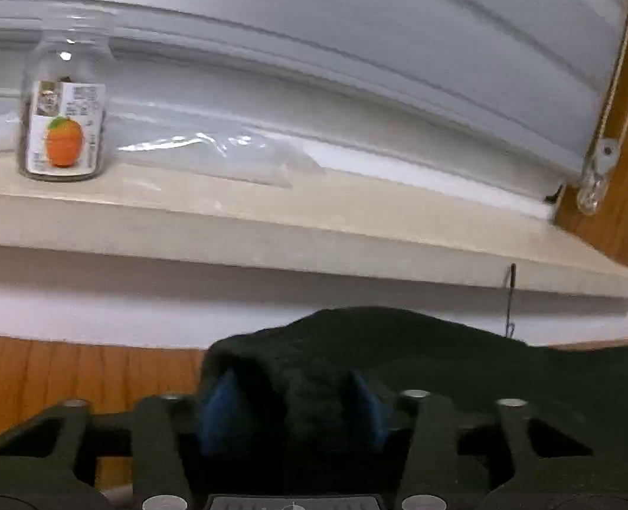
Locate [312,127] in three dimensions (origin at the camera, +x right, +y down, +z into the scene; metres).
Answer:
(-0.001, -0.094, 0.316)

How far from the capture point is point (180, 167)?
23.4 cm

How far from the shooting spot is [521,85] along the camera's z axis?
35.1cm

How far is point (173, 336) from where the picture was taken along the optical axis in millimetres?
269

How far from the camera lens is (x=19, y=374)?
205 millimetres

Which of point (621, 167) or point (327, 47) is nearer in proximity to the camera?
point (327, 47)

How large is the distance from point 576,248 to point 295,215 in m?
0.342

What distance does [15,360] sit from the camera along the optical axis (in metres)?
0.213

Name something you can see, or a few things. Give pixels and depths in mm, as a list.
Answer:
- jar (64, 124): 169 mm

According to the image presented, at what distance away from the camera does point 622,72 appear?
0.386m

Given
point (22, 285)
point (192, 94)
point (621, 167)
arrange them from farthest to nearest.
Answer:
point (621, 167)
point (192, 94)
point (22, 285)

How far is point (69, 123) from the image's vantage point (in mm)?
171

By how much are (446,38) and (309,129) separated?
0.132 metres

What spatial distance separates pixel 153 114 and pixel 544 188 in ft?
1.396

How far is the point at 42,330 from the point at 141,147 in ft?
0.427

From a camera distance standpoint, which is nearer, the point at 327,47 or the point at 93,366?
the point at 93,366

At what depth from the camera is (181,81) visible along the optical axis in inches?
10.20

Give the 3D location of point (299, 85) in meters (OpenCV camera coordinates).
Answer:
(-0.009, -0.119, 0.292)
